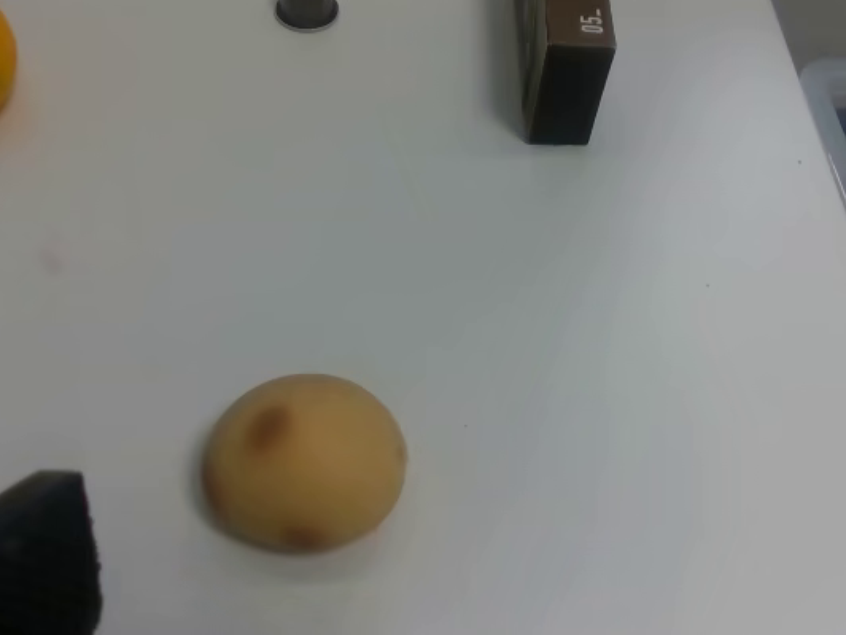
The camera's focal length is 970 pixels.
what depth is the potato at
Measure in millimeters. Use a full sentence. The picture puts the potato at a depth of 342mm.
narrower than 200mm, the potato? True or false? true
